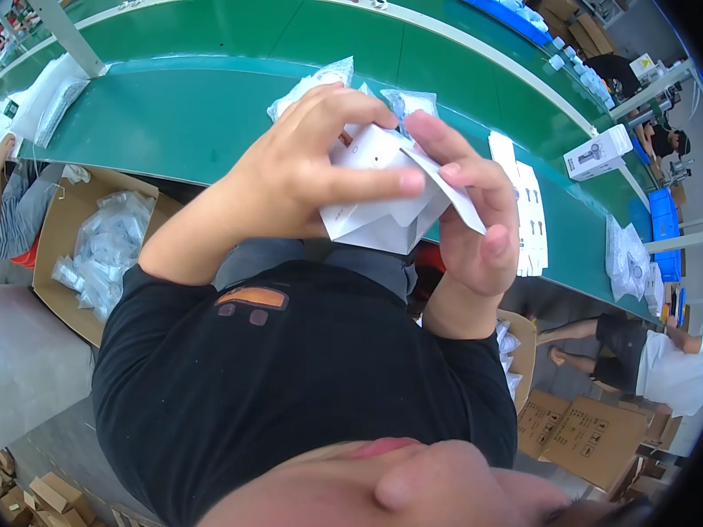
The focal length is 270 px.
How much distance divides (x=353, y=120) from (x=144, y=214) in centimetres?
110.7

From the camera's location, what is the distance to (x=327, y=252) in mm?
604

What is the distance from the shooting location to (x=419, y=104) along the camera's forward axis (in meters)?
0.39

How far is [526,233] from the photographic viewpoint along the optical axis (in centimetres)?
47.5

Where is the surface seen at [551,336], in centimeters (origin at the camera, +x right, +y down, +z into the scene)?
(96.2, 35.1, 98.7)

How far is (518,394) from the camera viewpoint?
82.3 cm

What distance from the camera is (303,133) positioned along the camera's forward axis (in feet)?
0.45

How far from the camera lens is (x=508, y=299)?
4.111ft

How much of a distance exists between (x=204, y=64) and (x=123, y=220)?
0.77 m

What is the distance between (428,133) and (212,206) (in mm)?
169

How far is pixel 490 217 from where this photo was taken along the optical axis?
15.9 centimetres

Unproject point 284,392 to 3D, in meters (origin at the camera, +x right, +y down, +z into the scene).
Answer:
(-0.048, 0.097, 0.180)

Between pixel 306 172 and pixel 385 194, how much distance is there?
0.05m

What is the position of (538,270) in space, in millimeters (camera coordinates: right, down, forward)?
(405, 17, 481)

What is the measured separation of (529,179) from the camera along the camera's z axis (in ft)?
1.61

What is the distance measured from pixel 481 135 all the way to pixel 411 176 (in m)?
0.51

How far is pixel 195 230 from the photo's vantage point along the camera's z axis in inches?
7.64

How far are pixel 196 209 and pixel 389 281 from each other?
456 millimetres
